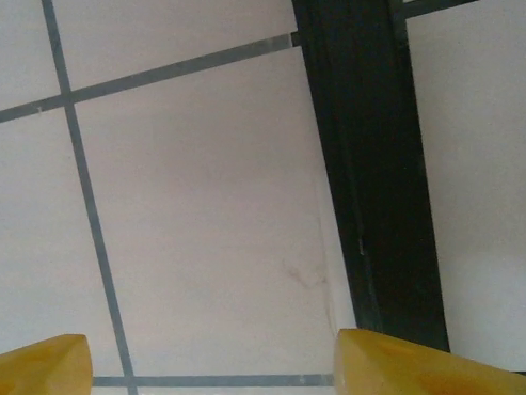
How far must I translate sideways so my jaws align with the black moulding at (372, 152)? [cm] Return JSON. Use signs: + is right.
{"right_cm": 4.3}

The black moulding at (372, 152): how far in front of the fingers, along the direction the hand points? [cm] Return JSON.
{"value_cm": 3.7}

